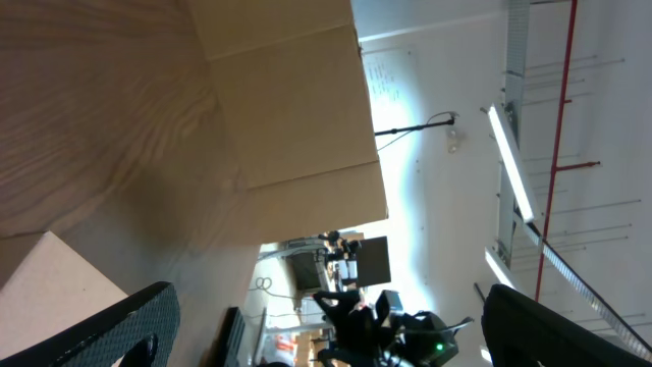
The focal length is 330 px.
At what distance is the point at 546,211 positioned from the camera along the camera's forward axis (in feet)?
11.814

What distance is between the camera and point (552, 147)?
3.269 meters

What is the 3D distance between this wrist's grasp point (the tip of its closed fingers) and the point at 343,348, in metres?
0.470

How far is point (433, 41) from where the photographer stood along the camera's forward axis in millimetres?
3288

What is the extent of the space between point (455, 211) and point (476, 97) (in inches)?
52.72

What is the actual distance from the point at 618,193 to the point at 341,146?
3458mm

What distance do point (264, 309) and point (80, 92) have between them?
2746 mm

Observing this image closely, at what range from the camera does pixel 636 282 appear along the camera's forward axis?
320.2 centimetres

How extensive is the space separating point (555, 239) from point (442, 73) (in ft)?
7.508

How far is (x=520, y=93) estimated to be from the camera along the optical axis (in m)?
3.162

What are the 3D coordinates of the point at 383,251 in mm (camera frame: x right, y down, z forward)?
(474, 580, 2860)

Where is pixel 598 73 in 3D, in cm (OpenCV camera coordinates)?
(244.5, -99.7, 296.5)

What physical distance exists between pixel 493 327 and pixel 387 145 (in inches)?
145.13

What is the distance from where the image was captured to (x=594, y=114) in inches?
121.87

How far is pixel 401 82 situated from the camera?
345.8cm

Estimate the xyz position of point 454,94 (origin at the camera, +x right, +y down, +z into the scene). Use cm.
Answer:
(133.0, -94.5, 347.6)

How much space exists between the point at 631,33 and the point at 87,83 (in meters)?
3.733

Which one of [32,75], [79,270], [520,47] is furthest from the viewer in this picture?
[520,47]

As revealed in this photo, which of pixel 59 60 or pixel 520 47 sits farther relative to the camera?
pixel 520 47

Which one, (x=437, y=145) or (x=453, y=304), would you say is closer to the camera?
(x=437, y=145)

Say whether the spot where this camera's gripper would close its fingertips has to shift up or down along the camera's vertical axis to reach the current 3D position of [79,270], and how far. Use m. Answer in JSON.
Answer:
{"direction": "down", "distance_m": 0.035}

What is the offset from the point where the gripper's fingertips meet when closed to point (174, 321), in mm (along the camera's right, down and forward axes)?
(-44, 6, 0)

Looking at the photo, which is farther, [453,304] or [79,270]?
[453,304]

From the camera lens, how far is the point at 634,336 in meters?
2.257

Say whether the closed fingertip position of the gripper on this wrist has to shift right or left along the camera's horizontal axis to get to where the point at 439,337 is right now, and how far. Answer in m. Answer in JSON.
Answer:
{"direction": "right", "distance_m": 0.168}

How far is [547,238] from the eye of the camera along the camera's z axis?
378.3cm

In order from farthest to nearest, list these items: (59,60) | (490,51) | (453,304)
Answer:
(453,304) > (490,51) > (59,60)
